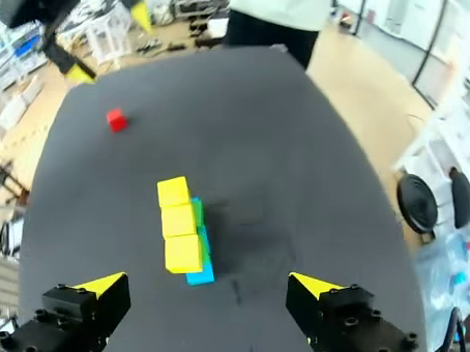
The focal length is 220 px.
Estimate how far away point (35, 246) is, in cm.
28.6
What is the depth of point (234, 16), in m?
0.549
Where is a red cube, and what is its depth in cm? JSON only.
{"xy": [116, 116], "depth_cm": 37.0}
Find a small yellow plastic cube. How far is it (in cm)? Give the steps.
Pixel: (178, 217)
Edge pixels: (162, 222), (194, 218)
Size in pixels = sqrt((194 - 162)^2 + (222 - 218)^2) = 32 px
Real size: about 3.1 cm
Depth = focal length * real size / size in pixels = 220 * 3.1 / 32 = 21.3 cm
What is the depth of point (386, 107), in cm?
151.4
